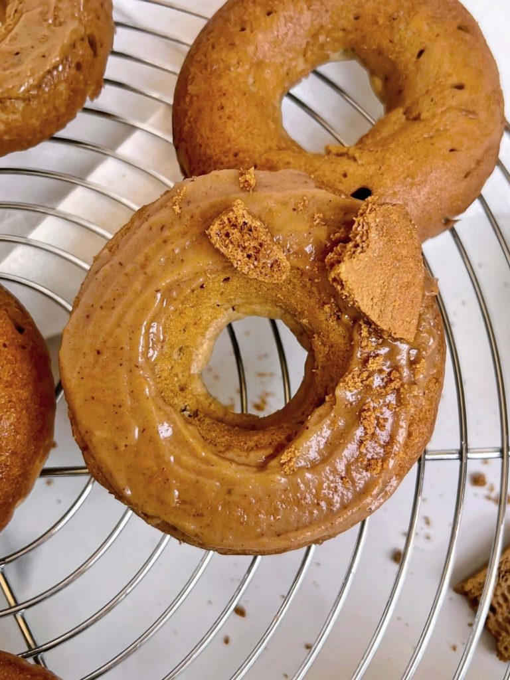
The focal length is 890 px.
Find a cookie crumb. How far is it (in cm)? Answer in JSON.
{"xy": [248, 245], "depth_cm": 17.5}
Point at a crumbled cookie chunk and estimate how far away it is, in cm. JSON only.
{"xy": [381, 268], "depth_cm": 17.2}
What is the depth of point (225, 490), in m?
0.174
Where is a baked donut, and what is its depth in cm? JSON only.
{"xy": [179, 331], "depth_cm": 19.0}
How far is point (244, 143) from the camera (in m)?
0.200
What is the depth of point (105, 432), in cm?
17.8
